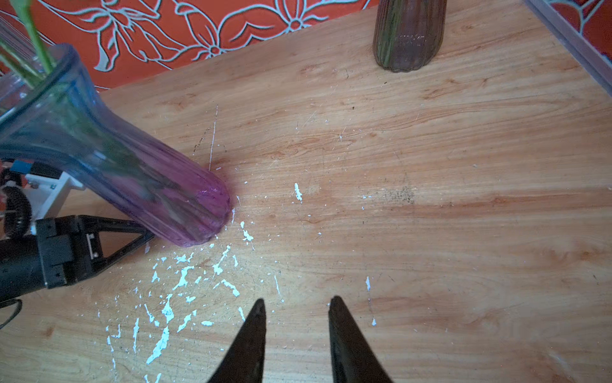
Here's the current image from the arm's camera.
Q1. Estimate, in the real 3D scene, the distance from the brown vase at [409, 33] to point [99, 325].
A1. 58.9 cm.

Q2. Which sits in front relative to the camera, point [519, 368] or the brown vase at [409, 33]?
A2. Point [519, 368].

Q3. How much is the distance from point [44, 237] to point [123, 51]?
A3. 60.1 cm.

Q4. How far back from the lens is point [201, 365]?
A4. 23.9 cm.

